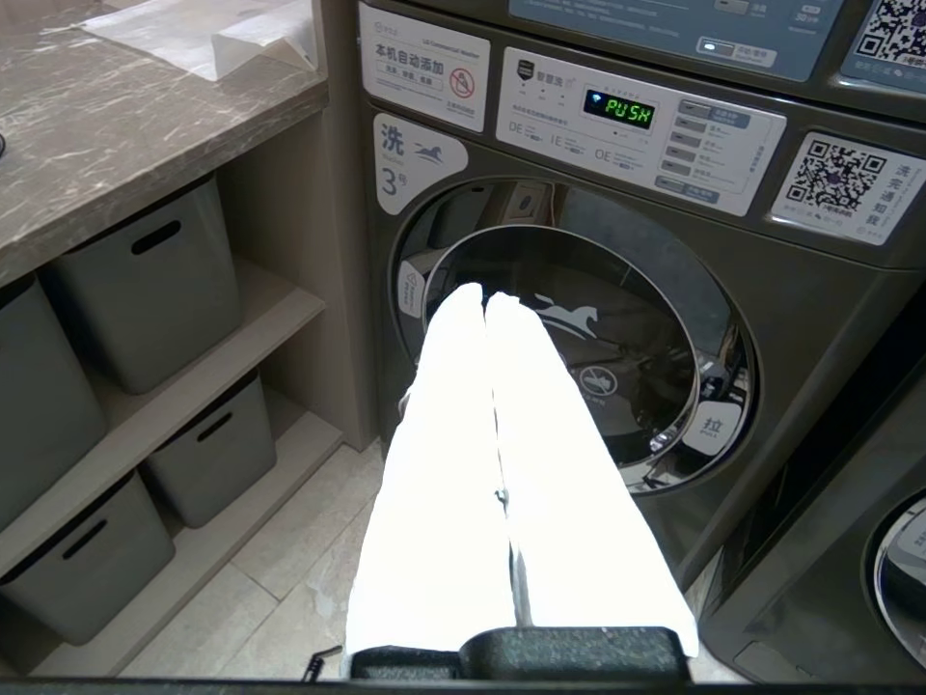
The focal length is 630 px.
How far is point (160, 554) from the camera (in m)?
1.181
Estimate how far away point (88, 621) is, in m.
1.092
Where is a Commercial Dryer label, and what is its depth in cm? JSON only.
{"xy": [422, 61], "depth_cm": 71.9}
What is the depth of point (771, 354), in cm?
71.1
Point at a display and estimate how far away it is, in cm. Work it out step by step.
Pixel: (612, 107)
Opposite edges: (585, 100), (652, 118)
Size in pixels = √((652 − 585)² + (118 − 100)²) = 69 px
Real size ≈ 6.8 cm
Distance from the camera = focal length × real size / size in pixels = 630 × 6.8 / 69 = 62.1 cm
